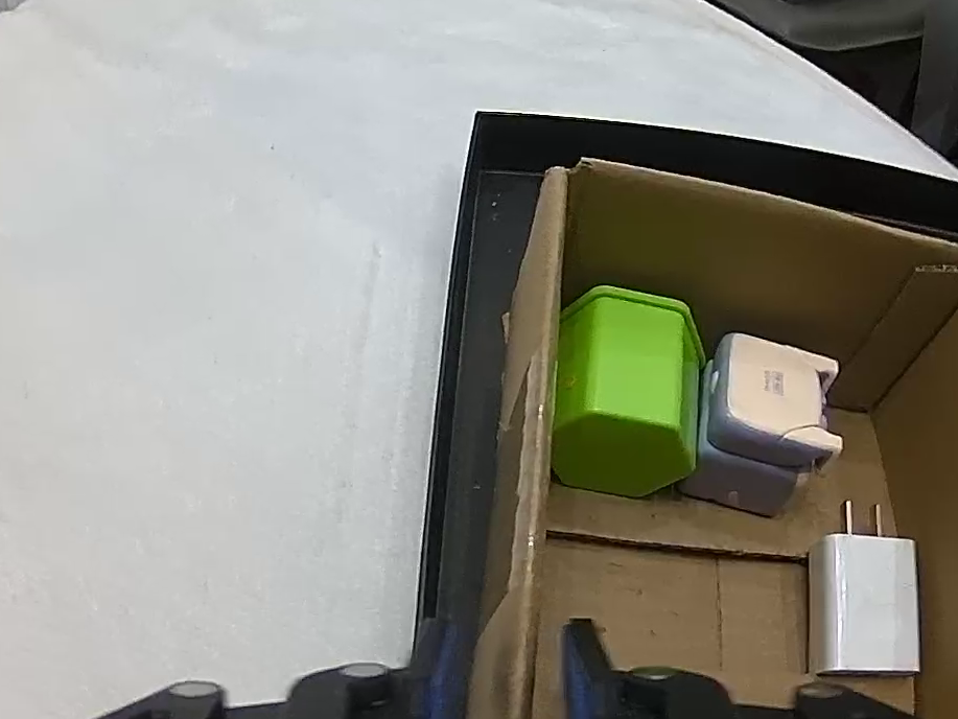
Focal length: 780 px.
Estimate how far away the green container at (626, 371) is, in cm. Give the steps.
Physical span ≈ 6.6 cm
Opposite edges: (620, 495), (634, 290)
Apparent span = √((634 − 620)² + (495 − 290)²) = 205 px
Depth = focal length × physical span / apparent span = 780 × 6.6 / 205 = 25.1 cm
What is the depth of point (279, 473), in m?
0.266
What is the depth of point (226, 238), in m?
0.325
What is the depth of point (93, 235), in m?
0.322
